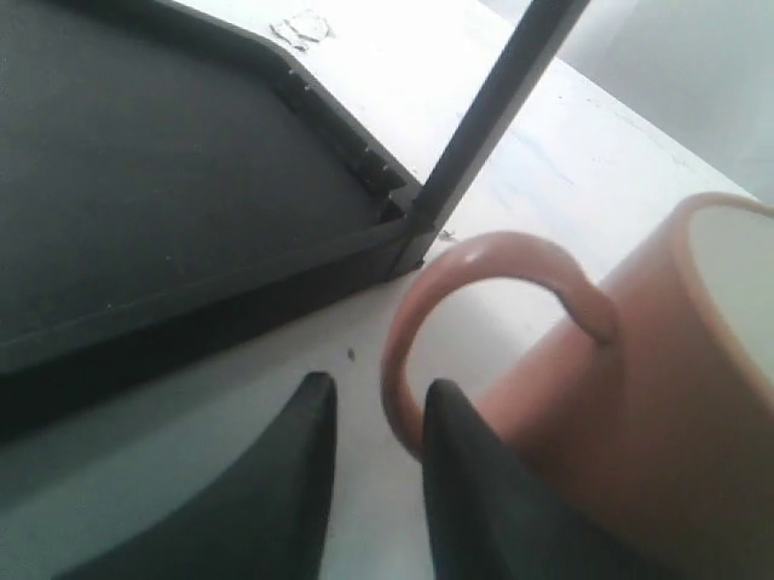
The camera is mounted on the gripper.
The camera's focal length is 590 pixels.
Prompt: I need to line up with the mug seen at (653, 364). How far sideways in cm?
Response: Right by 5.0 centimeters

